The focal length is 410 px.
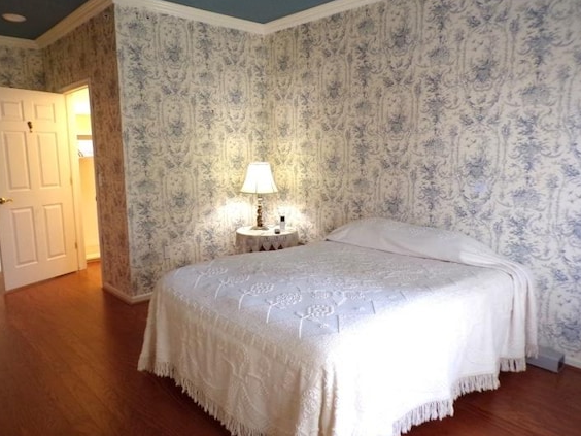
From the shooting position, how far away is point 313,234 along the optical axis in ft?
12.7

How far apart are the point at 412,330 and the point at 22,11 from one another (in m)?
3.94

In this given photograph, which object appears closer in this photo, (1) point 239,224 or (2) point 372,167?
(2) point 372,167

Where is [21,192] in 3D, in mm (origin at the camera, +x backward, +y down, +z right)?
(-3897, -250, -2615)

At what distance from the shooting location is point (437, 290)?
6.65 feet

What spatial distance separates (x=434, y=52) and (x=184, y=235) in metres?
2.53

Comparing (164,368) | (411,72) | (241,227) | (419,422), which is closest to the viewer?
(419,422)

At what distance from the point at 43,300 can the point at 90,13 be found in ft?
8.29

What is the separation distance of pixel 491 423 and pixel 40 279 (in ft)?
13.4

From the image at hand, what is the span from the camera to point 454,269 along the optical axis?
7.83ft

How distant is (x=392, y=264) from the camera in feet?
8.29

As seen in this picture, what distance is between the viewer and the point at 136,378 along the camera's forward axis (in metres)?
2.36

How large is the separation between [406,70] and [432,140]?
560mm

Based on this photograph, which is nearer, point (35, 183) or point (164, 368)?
point (164, 368)

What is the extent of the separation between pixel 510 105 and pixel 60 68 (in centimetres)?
408

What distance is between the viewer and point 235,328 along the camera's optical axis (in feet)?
5.78

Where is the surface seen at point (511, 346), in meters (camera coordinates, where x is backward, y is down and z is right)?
(-2.34, 0.72, 1.23)

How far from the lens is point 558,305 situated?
2.52 metres

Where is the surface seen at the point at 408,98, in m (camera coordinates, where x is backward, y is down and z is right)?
(-3.03, -0.88, 0.86)

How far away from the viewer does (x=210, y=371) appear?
190cm

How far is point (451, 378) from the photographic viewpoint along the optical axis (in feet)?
6.43

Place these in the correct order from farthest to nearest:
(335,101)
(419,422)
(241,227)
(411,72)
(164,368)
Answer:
(241,227) > (335,101) > (411,72) > (164,368) > (419,422)

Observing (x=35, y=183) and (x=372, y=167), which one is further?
(x=35, y=183)
